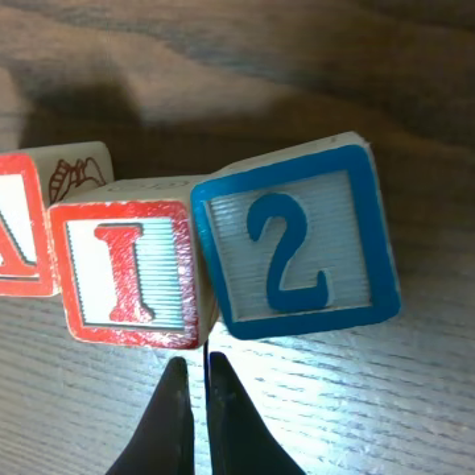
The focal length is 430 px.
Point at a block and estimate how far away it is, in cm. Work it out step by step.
Location: (288, 210)
Endpoints: (207, 266), (384, 222)
Size in pixels = sqrt((384 - 207)**2 + (266 - 222)**2) = 182 px
Actual size ~ 2.9 cm
Distance from the camera = focal length * actual size / size in pixels = 430 * 2.9 / 182 = 6.9 cm
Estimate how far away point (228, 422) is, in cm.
6.5
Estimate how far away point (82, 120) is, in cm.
10.9
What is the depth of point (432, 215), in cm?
9.0
